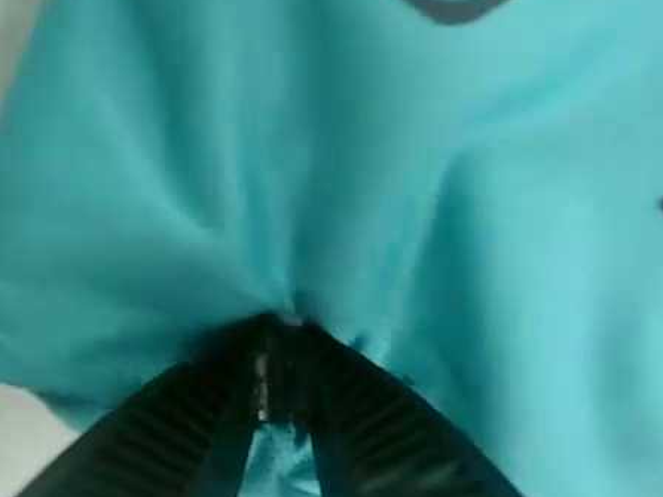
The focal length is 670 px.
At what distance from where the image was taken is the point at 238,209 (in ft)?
0.39

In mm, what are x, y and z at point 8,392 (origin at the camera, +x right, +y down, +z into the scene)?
(-64, 29, 134)

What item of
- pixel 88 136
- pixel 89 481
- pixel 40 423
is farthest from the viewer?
pixel 40 423

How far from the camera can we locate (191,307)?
125 mm

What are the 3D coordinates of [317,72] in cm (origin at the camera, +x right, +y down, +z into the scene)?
(-0.2, -3.0, 11.5)

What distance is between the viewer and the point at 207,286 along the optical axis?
12.2 centimetres

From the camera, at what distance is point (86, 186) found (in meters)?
0.11

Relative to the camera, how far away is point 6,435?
0.450ft

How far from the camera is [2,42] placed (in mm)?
112

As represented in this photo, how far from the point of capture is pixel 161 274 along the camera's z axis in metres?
0.12

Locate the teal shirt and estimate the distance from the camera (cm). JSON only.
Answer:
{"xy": [278, 139], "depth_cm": 11.8}

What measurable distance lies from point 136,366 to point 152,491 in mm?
47

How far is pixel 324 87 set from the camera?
0.12 m

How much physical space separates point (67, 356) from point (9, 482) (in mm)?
37

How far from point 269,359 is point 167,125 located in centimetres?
4.5

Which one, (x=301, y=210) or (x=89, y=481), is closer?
(x=89, y=481)

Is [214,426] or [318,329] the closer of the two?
[214,426]

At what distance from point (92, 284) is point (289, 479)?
5.4 cm
